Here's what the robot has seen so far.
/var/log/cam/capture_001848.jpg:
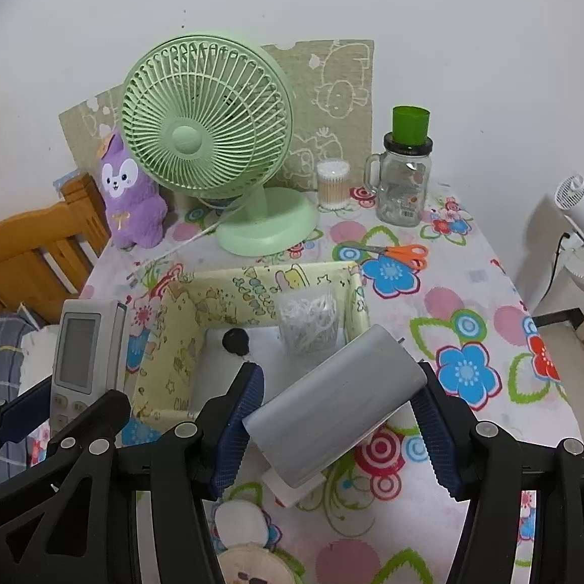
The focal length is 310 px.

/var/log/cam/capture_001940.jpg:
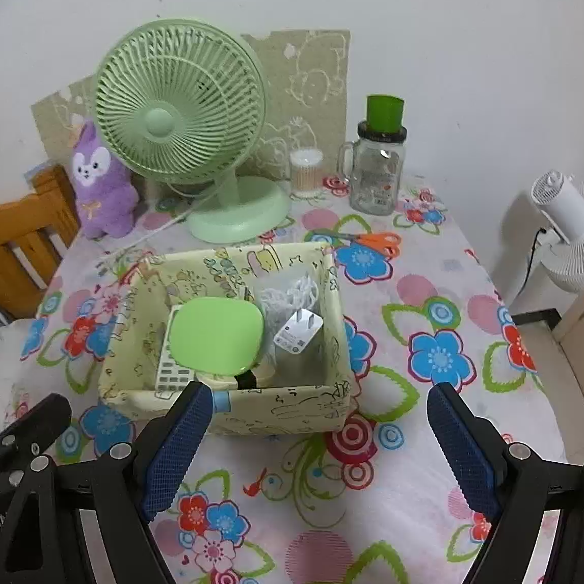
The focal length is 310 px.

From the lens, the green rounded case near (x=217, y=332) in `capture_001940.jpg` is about 27.5 centimetres away.
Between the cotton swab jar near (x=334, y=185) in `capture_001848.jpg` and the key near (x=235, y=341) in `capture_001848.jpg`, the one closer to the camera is the key.
